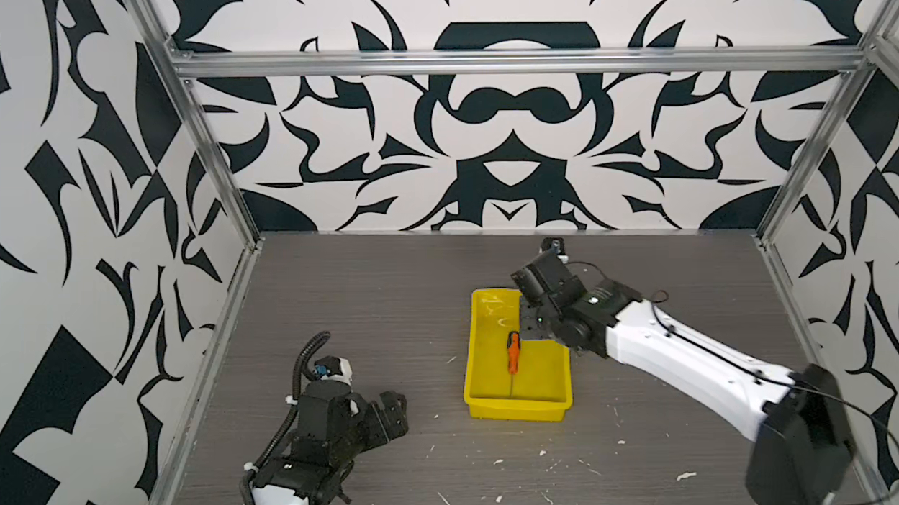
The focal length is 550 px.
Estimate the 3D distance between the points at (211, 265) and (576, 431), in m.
0.804
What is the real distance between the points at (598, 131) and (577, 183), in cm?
13.0
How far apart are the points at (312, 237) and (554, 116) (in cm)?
61.5
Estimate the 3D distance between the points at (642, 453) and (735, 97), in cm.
68.4
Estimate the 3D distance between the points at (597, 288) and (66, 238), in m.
0.710
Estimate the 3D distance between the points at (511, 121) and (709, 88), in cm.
37.5
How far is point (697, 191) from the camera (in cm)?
119.8
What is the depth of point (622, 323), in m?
0.590
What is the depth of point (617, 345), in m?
0.594
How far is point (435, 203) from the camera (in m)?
1.228
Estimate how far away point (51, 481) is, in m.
0.710
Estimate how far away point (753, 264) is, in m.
1.224
